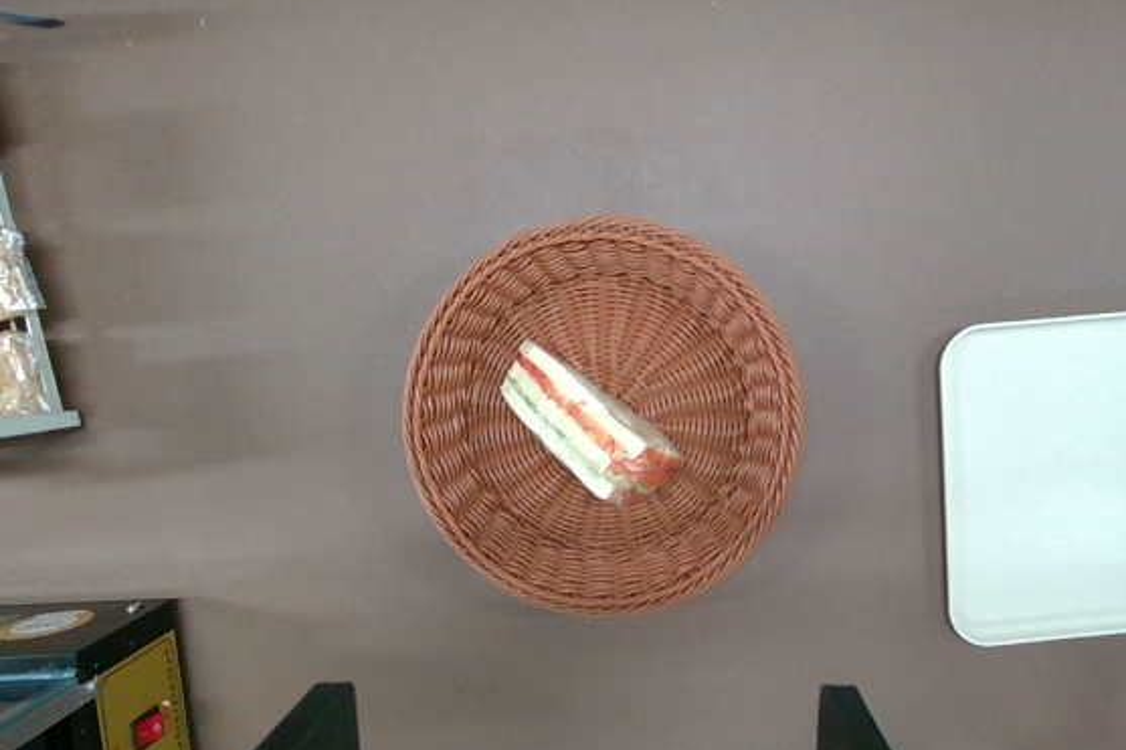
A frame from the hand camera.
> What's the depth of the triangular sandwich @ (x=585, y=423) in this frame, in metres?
0.531 m
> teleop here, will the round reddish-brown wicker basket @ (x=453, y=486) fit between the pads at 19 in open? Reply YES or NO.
YES
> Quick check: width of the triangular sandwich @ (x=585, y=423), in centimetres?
5.6 cm
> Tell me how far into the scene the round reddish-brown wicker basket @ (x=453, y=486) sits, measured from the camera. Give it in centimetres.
60.2 cm
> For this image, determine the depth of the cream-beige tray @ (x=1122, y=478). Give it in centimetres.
63.7 cm
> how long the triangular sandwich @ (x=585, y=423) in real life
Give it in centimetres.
14.2 cm
